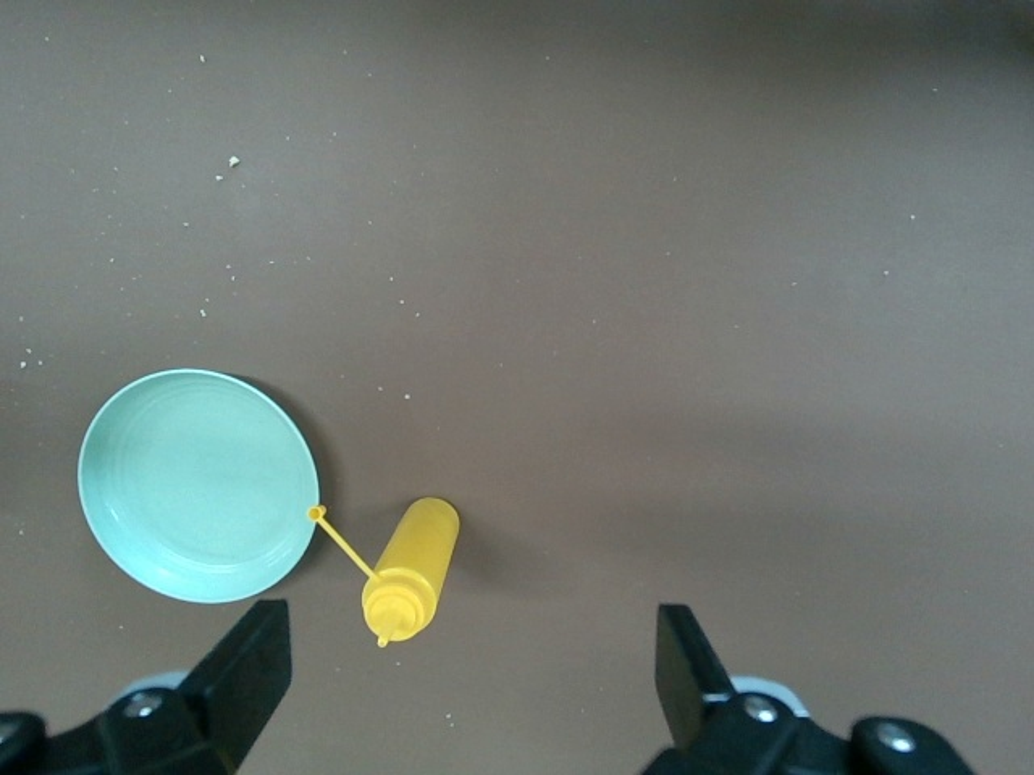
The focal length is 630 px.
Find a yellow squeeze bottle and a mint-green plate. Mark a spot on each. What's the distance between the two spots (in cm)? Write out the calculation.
Yellow squeeze bottle: pixel (404, 588), depth ≈ 39.2 cm
Mint-green plate: pixel (199, 485), depth ≈ 52.5 cm
Difference across the image ≈ 20.3 cm
Depth difference = 52.5 - 39.2 = 13.3 cm
Straight-line distance = √(difference across the image² + depth difference²) = √(20.3² + 13.3²) = 24.3 cm
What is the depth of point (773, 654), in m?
0.541
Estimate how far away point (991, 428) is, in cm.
50.5
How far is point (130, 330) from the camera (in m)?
0.510
